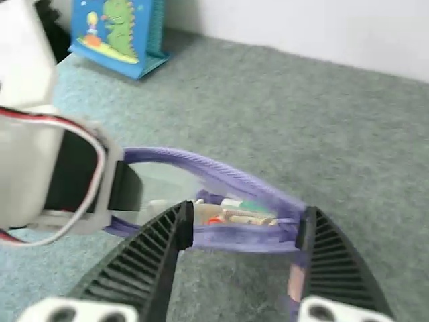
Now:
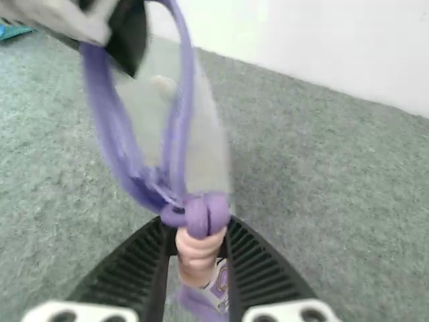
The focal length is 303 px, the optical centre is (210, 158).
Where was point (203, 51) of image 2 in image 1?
[341, 64]
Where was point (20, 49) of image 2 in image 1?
[159, 79]
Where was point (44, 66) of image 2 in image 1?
[181, 95]
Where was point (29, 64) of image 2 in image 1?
[168, 94]
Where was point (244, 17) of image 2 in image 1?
[399, 24]
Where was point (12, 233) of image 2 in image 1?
hidden
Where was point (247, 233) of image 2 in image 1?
on the gripper
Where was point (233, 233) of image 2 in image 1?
on the gripper
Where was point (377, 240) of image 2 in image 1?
out of view
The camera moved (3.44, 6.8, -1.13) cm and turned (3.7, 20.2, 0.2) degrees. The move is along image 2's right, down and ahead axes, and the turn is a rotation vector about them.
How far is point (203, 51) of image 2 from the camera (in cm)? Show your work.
Same point in image 1: (341, 64)
Lens distortion: small
With the camera's turn undone = (341, 64) rotated by (-3.7, -20.2, -0.2) degrees = (225, 92)
Disparity in y = 92 − 51 = 41 px
Pixels from centre = 92 − 158 = -66 px
Depth = (focal length × move down − pixels from centre × move ahead) ÷ disparity = (303 × 6.8 − (-66) × (-1.13)) ÷ 41 = (2060.4 − 74.58) ÷ 41 = 1985.82 ÷ 41 = 48.4 cm
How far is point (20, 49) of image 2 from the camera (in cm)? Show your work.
Same point in image 1: (159, 79)
Lens distortion: small
With the camera's turn undone = (159, 79) rotated by (-3.7, -20.2, -0.2) degrees = (38, 91)
Disparity in y = 91 − 49 = 42 px
Pixels from centre = 91 − 158 = -67 px
Depth = (focal length × move down − pixels from centre × move ahead) ÷ disparity = (303 × 6.8 − (-67) × (-1.13)) ÷ 42 = (2060.4 − 75.71) ÷ 42 = 1984.69 ÷ 42 = 47.3 cm
